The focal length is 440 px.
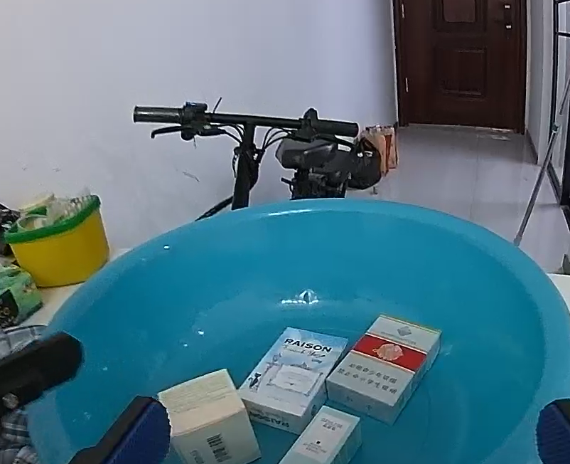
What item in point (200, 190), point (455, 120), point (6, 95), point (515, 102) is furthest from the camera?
point (455, 120)

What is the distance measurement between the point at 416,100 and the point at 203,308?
3933mm

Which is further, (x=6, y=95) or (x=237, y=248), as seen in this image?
(x=6, y=95)

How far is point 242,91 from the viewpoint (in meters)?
1.570

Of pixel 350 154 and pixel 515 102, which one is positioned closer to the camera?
pixel 350 154

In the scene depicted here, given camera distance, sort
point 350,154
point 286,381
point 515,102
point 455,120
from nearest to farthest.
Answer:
point 286,381
point 350,154
point 515,102
point 455,120

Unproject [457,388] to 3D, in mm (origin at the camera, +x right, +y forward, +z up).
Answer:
(120, 277, -110)

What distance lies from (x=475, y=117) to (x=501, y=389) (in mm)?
3989

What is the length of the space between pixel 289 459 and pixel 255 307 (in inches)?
6.99

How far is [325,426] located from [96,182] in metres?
0.933

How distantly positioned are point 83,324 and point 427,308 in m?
0.271

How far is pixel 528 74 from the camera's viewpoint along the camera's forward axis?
325.8 centimetres

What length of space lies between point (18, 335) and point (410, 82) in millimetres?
4006

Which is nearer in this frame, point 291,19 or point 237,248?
point 237,248

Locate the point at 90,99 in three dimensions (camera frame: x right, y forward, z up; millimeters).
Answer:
(-476, 952, 322)

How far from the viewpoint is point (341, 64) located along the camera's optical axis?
8.278 feet

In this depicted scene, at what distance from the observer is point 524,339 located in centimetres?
23.0

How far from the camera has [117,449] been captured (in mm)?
81

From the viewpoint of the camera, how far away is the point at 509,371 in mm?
231

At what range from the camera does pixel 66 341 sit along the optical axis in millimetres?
145

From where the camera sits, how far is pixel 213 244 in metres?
0.398

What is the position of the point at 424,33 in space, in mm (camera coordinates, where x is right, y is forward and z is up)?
(1198, 3546, 1832)

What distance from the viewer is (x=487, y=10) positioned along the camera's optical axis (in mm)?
3196
